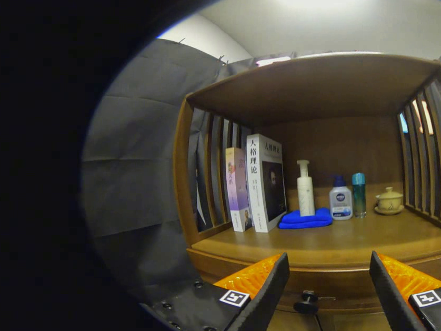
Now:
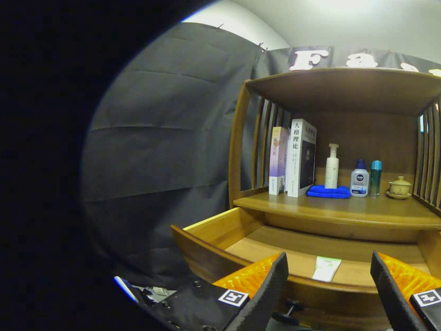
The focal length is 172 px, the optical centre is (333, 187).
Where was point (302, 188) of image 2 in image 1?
[272, 220]
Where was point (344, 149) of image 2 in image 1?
[316, 165]
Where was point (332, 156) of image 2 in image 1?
[303, 175]
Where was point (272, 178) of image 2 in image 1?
[234, 212]
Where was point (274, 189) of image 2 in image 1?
[239, 225]
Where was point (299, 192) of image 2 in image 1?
[269, 226]
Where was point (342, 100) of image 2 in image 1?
[306, 105]
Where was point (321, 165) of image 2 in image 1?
[292, 187]
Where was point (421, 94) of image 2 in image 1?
[402, 85]
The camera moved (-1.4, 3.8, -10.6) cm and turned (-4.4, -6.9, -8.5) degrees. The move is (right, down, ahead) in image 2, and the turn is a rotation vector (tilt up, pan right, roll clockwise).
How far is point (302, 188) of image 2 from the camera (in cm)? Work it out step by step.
Match in image 1: (272, 220)
Lens distortion: too large to triangulate
Depth by eye ~ 52.6 cm
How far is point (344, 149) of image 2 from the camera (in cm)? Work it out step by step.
Match in image 1: (316, 165)
Lens distortion: too large to triangulate
Depth by eye ~ 66.1 cm
